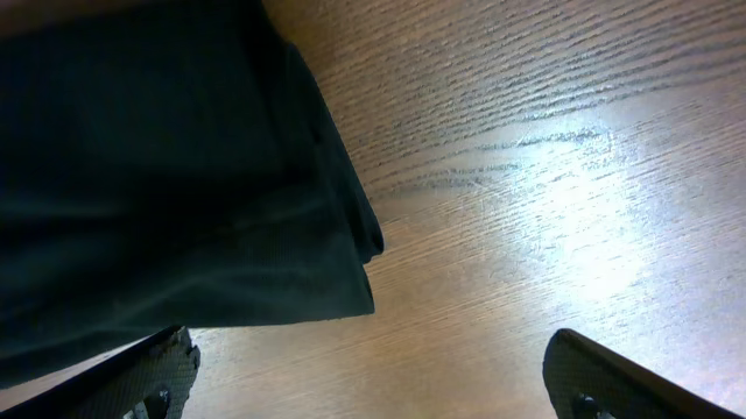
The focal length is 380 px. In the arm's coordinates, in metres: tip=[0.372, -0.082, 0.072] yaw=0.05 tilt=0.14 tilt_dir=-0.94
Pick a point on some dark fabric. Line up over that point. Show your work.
Dark fabric: at (188, 220)
Where the gripper would land: (356, 194)
Offset right in the picture: about -0.073 m
Offset up in the picture: about -0.010 m
Picture right, in the arm's axes = (cos(yaw), sin(yaw)) = (cos(0.05), sin(0.05)) = (0.999, 0.050)
Picture up, in the arm's axes = (-sin(yaw), cos(yaw)) = (-0.050, 0.999)
Move = offset right * picture right + offset up * picture up = -0.073 * (0.999, 0.050) + (-0.010) * (-0.050, 0.999) = (-0.072, -0.014) m
Target = tip + move = (0.372, -0.082) + (-0.072, -0.014) = (0.300, -0.096) m
Length of the move = sqrt((-0.072)^2 + (-0.014)^2) = 0.073 m
Lined up to begin with (within 0.02 m)? 0.073 >= 0.02, so no
